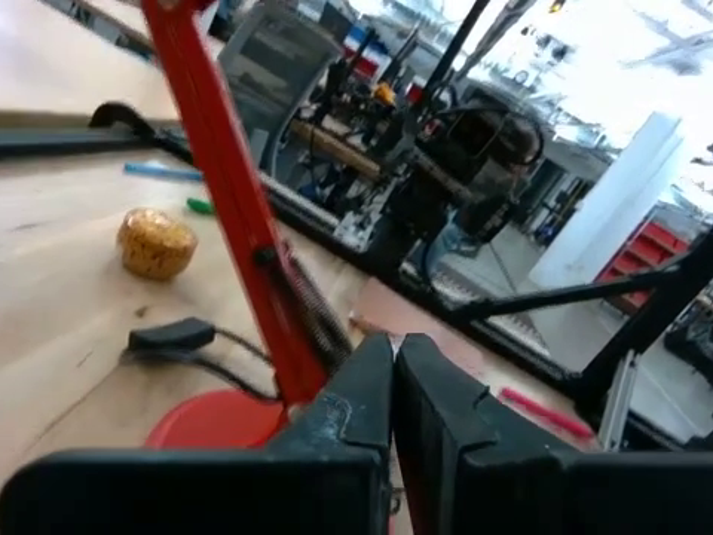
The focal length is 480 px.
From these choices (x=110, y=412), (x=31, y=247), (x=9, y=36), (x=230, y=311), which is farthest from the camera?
(x=9, y=36)

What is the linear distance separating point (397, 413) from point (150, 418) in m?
0.237

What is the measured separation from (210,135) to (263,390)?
8.47 inches

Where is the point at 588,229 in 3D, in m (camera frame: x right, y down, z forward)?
(2.185, -0.355, 4.545)

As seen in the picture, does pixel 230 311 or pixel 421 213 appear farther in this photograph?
pixel 421 213

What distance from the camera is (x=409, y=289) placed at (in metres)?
0.707

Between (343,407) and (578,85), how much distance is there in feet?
18.381

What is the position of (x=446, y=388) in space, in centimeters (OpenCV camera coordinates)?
(1.4, 1.9, 7.6)

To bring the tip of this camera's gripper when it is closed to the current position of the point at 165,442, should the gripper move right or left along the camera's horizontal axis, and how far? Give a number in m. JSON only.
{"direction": "left", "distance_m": 0.103}

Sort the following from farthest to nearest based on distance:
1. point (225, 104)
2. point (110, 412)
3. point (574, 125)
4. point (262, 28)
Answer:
point (574, 125) > point (262, 28) > point (110, 412) > point (225, 104)

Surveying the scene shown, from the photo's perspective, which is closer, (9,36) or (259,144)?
(9,36)

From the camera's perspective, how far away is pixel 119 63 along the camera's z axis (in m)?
1.133

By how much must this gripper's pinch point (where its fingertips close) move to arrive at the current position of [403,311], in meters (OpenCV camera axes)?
(0.053, 0.039, 0.537)

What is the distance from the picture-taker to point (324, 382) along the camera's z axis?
20.9cm

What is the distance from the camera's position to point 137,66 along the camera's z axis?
1204 mm

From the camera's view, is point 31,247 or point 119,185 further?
point 119,185

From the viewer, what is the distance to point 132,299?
0.366 meters

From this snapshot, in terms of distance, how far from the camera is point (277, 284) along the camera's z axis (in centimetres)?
20.8

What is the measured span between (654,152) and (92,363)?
5.023 meters

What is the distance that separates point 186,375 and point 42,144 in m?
0.323

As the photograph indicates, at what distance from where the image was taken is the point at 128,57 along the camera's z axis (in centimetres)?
123.9

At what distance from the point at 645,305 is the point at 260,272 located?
2.134ft

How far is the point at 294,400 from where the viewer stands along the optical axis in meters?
0.212

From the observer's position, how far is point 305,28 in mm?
1513

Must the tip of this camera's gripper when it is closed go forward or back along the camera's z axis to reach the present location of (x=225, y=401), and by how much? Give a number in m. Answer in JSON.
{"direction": "forward", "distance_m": 0.175}

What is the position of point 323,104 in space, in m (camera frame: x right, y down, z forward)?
(-0.152, -0.731, 2.169)

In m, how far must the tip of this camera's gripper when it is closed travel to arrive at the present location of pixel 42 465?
0.082
